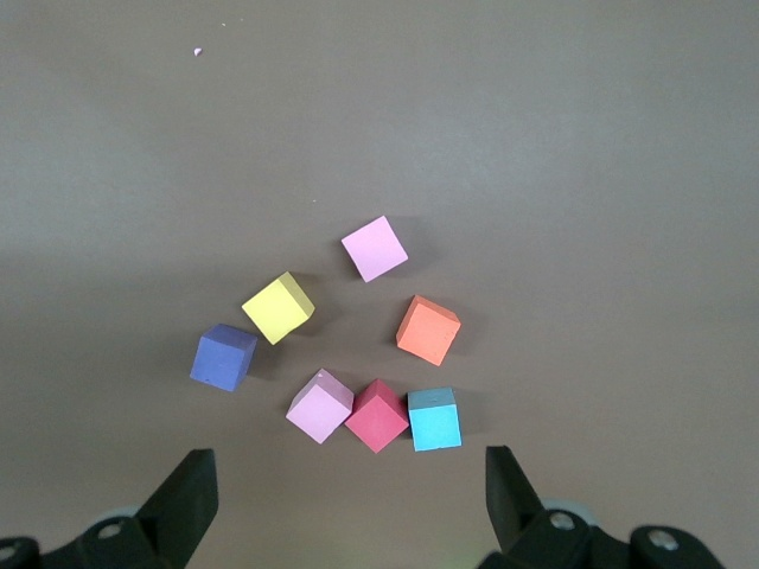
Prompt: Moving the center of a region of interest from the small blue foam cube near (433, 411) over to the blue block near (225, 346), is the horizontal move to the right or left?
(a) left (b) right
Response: a

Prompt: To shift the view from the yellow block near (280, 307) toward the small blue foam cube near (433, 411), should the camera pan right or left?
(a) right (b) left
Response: a

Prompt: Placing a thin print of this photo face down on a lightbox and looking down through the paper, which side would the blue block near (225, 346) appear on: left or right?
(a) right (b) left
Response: a

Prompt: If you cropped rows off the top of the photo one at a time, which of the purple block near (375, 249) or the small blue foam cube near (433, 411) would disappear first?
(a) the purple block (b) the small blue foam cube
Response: a

